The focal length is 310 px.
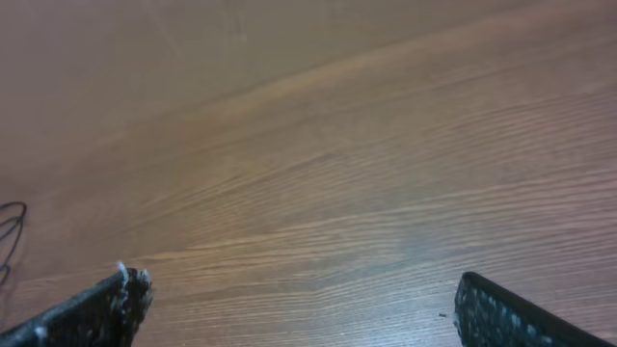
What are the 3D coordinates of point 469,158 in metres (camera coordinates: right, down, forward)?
(0.217, -0.018, 0.412)

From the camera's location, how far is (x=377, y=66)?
1.979 feet

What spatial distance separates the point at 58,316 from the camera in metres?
0.06

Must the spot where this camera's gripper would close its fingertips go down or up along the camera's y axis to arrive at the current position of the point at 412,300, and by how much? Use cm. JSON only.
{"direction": "down", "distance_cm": 10.0}

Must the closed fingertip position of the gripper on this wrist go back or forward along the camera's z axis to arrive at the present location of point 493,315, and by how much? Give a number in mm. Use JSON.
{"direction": "back", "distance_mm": 17}

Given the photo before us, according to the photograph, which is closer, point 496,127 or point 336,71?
point 496,127

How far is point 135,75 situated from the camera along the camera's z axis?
669mm

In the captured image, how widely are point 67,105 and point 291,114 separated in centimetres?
54.0

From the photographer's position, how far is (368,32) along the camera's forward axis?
2.023ft

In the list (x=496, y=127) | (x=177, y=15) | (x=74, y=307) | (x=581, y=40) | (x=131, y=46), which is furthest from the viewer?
(x=131, y=46)

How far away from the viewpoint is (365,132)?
0.50 meters

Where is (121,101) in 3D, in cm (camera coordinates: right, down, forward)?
(-42.3, -16.3, 71.5)

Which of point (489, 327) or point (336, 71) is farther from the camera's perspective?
point (336, 71)

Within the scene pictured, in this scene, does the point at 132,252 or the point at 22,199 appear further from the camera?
the point at 22,199

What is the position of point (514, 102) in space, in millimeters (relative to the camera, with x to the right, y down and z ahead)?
(299, -100, 445)

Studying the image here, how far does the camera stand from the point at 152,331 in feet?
1.31

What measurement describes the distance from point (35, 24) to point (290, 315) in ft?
2.29

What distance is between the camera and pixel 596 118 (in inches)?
15.35

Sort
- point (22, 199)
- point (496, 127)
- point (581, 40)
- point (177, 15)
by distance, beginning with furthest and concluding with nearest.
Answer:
point (22, 199) > point (177, 15) > point (581, 40) > point (496, 127)

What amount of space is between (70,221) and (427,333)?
65.2cm

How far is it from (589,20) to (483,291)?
0.65 meters

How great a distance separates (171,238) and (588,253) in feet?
1.72

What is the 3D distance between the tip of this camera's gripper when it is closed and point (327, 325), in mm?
279

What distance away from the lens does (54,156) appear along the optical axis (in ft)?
2.62

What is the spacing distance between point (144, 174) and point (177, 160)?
7.6cm

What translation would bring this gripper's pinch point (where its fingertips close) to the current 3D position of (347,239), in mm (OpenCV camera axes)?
(53, 50, 300)

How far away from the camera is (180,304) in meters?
0.41
